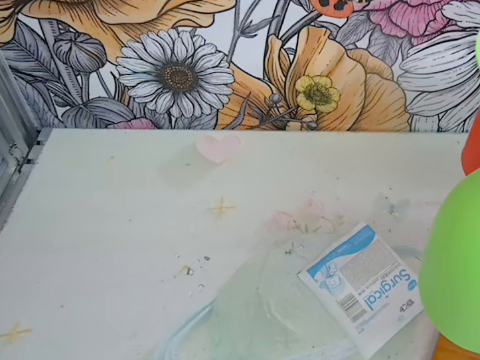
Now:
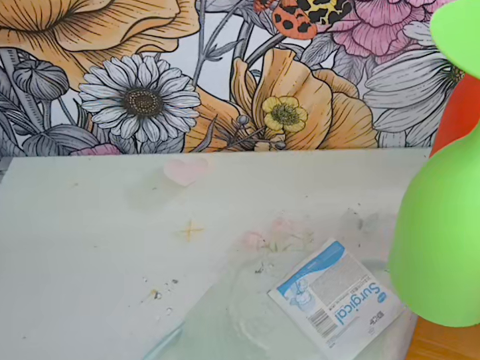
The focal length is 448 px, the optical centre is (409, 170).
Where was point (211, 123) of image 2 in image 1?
[244, 100]
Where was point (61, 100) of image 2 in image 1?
[99, 73]
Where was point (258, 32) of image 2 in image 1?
[294, 9]
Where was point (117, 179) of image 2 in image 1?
[151, 153]
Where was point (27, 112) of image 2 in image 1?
[66, 84]
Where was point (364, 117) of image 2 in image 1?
[398, 99]
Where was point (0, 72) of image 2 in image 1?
[41, 43]
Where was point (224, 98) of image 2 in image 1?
[258, 76]
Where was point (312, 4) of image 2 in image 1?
out of view
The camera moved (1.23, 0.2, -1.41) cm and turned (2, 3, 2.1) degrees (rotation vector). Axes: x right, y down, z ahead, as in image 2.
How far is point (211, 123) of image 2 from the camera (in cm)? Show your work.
In image 1: (244, 100)
Lens distortion: small
Corrected for the turn = (244, 100) rotated by (-2, -3, -2.1) degrees = (215, 121)
Shift in x = 215 - 211 = 4 px, too small to triangulate
Depth ≈ 59.7 cm
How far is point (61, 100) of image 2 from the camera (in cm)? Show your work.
In image 1: (99, 73)
Lens distortion: small, but non-square pixels can throw off triangulation
Depth ≈ 53.0 cm
